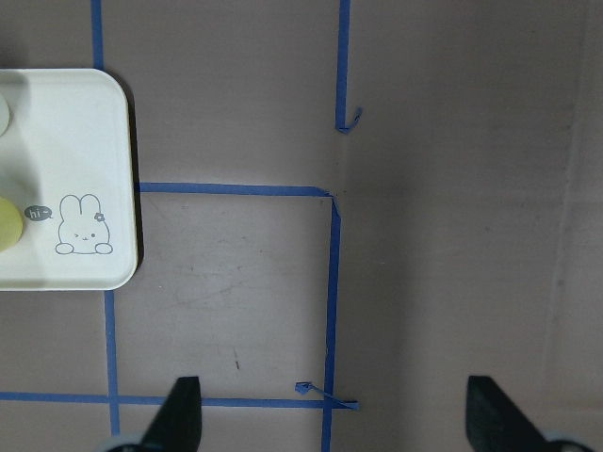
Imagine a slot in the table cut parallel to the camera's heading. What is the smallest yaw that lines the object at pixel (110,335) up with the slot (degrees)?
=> 3°
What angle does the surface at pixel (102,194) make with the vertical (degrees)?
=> 89°
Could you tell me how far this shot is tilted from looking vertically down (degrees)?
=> 10°
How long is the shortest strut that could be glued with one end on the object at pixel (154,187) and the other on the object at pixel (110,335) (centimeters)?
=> 11.4 centimeters
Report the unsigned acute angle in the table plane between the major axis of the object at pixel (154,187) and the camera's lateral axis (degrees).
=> 2°
